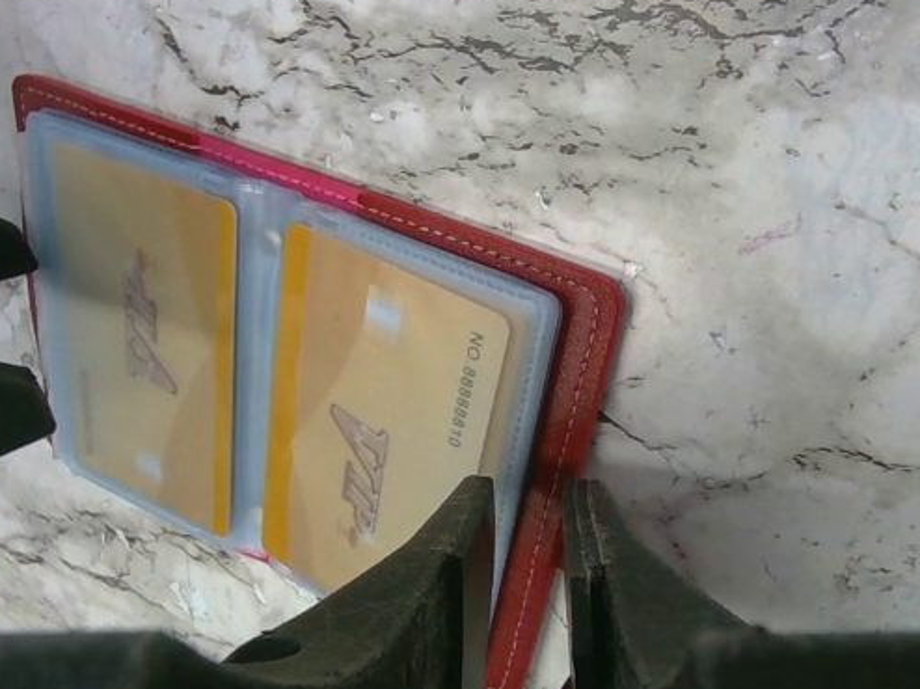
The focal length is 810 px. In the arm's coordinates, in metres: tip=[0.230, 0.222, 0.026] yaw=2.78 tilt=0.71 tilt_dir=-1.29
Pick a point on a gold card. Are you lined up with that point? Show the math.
Gold card: at (390, 343)
Where the gripper would land if it went straight down: (554, 475)
Offset right in the picture ≈ -0.034 m
Offset up in the picture ≈ 0.023 m
Picture right, in the arm's axes = (cos(yaw), sin(yaw)) = (cos(2.78), sin(2.78)) = (-0.935, 0.354)
Picture up, in the arm's axes = (-sin(yaw), cos(yaw)) = (-0.354, -0.935)
Move = offset right × picture right + offset up × picture up = -0.034 × (-0.935, 0.354) + 0.023 × (-0.354, -0.935) = (0.024, -0.034) m
Goal = tip + move = (0.230, 0.222) + (0.024, -0.034) = (0.254, 0.188) m
Distance to move = √(0.024² + (-0.034)²) = 0.042 m
Lined up (within 0.02 m)? 0.042 ≥ 0.02, so no
